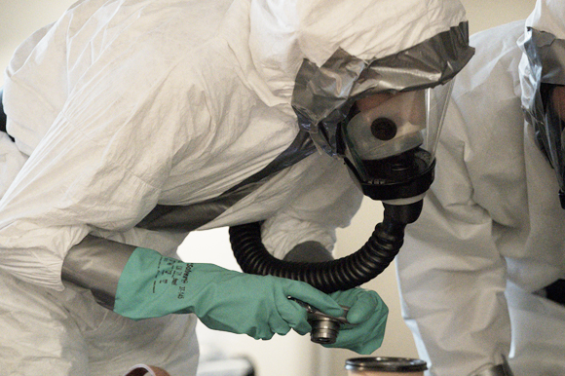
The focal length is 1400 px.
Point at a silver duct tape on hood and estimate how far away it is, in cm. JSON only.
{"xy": [372, 77], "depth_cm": 181.5}
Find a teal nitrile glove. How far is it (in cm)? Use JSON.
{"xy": [216, 295], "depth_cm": 183.7}
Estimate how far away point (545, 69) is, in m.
1.96
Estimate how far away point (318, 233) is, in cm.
217.7
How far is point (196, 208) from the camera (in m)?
2.00
